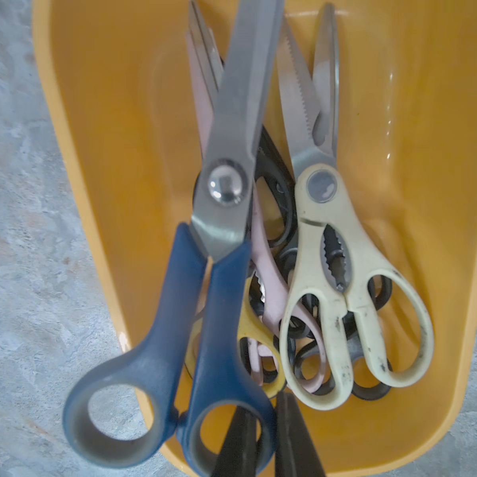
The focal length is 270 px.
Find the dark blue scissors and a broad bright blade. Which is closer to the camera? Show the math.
Dark blue scissors: at (137, 366), depth: about 9.7 cm
Broad bright blade: at (301, 106), depth: about 13.4 cm
Comparison: 9.7 < 13.4
Closer: dark blue scissors
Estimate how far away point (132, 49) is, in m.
0.13
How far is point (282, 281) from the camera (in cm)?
15.1
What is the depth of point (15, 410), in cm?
21.7
